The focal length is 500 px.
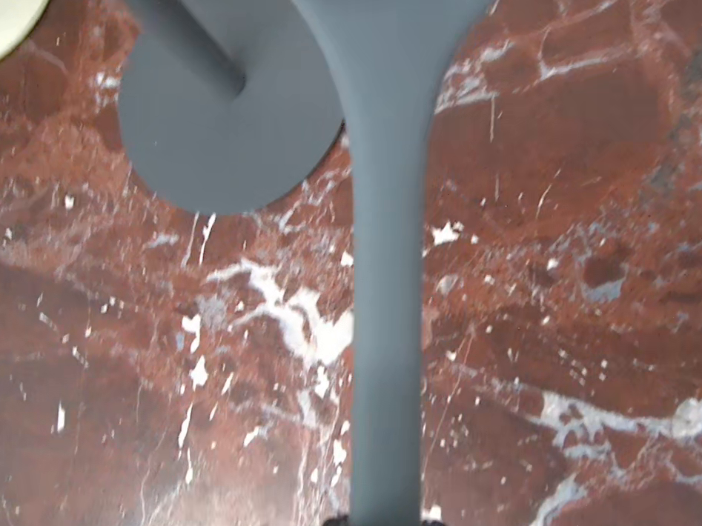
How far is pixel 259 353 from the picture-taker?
259mm

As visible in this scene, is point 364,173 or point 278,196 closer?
point 364,173

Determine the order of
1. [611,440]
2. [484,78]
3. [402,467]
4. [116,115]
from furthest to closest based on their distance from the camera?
1. [116,115]
2. [484,78]
3. [611,440]
4. [402,467]

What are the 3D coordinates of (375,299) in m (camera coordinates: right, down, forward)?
(0.004, 0.006, 0.086)

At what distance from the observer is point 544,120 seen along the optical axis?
240 millimetres

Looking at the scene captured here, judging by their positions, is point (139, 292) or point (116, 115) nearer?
point (139, 292)

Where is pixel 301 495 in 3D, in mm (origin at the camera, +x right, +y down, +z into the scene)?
(-23, 104, 243)

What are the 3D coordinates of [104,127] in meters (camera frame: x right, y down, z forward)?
(-0.145, -0.075, 0.305)

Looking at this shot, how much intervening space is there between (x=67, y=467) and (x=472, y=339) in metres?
0.22

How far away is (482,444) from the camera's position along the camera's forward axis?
8.89 inches

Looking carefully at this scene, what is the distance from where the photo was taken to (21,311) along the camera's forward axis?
0.30 meters

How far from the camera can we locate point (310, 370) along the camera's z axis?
25.1 centimetres

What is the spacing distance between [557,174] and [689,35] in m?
0.09

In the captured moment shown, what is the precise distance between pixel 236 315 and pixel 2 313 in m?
0.14

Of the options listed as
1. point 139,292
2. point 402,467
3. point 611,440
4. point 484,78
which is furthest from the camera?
point 139,292

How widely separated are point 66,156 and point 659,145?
1.063 ft

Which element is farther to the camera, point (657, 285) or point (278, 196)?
point (278, 196)

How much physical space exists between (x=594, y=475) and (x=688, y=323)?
0.07m

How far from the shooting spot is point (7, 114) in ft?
1.06

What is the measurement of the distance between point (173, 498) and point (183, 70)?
0.709 feet

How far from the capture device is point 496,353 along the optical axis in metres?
0.23

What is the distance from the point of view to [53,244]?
30.1cm

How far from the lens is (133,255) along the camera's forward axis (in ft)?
0.94
